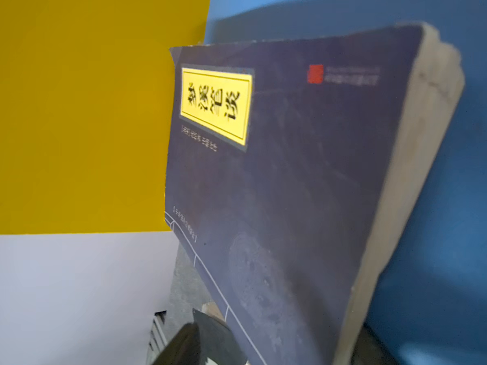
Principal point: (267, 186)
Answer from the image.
1. Starting at the gripper's fingertips, how far do you go along each camera axis (x right, y down, z forward) to get to the dark book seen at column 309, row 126? Answer in meters as x, y, z.
(0.012, -0.067, -0.007)
2. hey, could you tell me where the yellow title label is compared to the gripper's fingertips? i'd like x, y, z in meters, with the camera's axes being x right, y down, z forward.
(-0.031, -0.096, 0.053)
